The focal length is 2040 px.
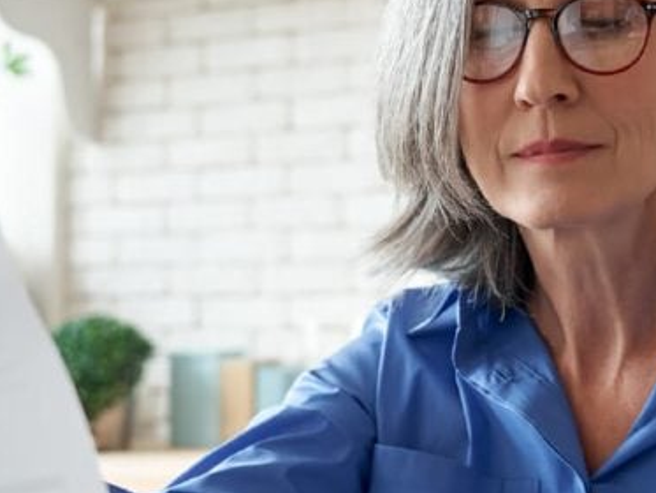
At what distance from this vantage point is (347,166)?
453 centimetres

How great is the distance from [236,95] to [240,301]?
0.48 m

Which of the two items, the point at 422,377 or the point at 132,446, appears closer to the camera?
the point at 422,377

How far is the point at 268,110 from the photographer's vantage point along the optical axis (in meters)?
4.67

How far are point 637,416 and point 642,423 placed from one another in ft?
0.19

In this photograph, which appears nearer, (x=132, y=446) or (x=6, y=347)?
(x=6, y=347)

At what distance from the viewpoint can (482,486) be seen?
1845 millimetres

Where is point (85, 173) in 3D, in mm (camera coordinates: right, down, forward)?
(-582, -175, 4934)

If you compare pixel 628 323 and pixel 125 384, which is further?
pixel 125 384

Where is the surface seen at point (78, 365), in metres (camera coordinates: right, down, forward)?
(-0.54, 0.26, 4.46)

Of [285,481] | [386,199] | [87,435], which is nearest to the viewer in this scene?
[87,435]

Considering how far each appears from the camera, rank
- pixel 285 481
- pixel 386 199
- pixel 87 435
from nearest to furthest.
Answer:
pixel 87 435
pixel 285 481
pixel 386 199

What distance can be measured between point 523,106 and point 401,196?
268mm

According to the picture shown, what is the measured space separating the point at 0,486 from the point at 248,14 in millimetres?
3614

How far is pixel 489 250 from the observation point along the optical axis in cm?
198

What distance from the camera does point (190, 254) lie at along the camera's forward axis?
15.7 ft

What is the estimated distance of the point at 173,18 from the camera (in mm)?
4824

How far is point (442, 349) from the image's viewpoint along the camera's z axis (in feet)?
6.37

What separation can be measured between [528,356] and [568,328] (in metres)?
0.06

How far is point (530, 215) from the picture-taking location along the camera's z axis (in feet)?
6.00

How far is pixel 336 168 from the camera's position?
4551 mm

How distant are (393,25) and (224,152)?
2.79 meters

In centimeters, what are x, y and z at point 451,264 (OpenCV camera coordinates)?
(12, 2, 201)
